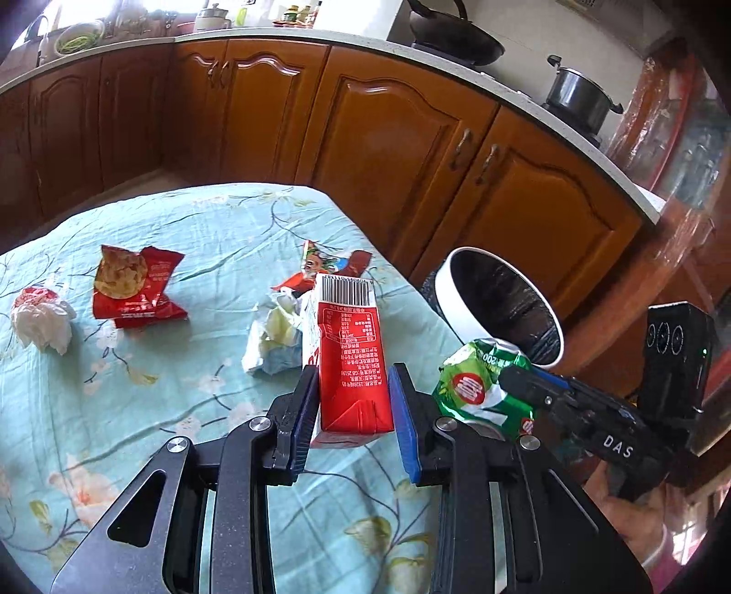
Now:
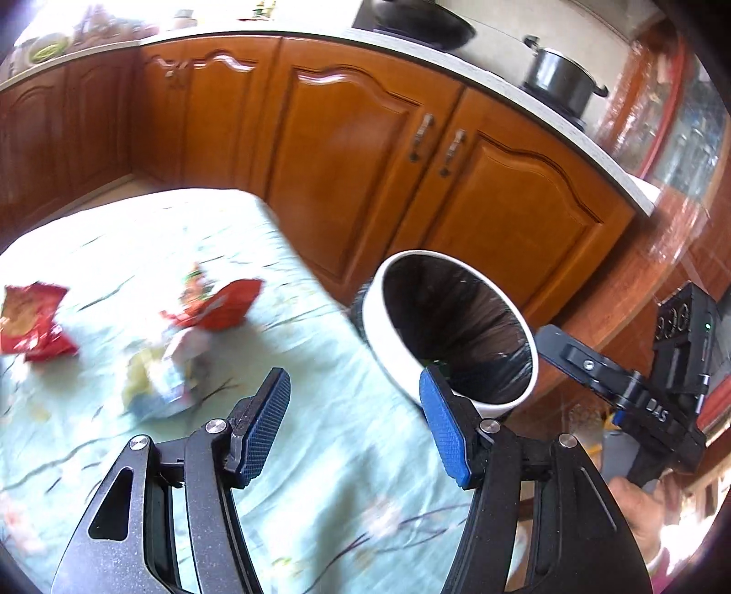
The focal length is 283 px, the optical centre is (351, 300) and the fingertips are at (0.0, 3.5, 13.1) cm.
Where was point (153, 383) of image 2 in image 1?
[290, 336]
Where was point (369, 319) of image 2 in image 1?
[441, 298]
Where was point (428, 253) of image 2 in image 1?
[476, 250]
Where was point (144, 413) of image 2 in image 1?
[277, 365]
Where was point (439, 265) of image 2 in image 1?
[486, 259]
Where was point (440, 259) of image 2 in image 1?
[485, 255]
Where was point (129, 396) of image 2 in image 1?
[266, 348]
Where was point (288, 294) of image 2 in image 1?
[378, 276]
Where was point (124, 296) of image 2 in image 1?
[231, 269]
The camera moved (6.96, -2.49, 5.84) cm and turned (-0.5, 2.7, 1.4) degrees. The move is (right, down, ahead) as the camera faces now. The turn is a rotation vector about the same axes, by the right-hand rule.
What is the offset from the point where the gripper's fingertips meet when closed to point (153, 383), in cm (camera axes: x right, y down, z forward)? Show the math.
Same point in image 1: (290, 336)
Lens distortion: too large to triangulate
Depth by eye ≈ 12.3 cm
Right of the camera ≈ -10.9 cm
Down from the camera ≈ 4.6 cm
From the fingertips = (right, down, depth) − fingertips = (-10.9, 4.6, 12.3) − (0.0, 3.5, 13.1) = (-10.9, 1.1, -0.8) cm
Would closing now pinch that exact spot? no
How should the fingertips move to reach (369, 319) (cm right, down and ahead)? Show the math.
Same point in image 1: (441, 298)
Lens distortion: too large to triangulate
Depth by eye ≈ 24.2 cm
Right of the camera = (x − centre x) × depth ÷ focal length = (369 − 351) × 24.2 ÷ 283 = 1.5 cm
Down from the camera = (y − centre y) × depth ÷ focal length = (319 − 300) × 24.2 ÷ 283 = 1.6 cm
From the fingertips = (right, down, depth) − fingertips = (1.5, 1.6, 24.2) − (0.0, 3.5, 13.1) = (1.5, -1.9, 11.1) cm
Would closing now pinch that exact spot? no
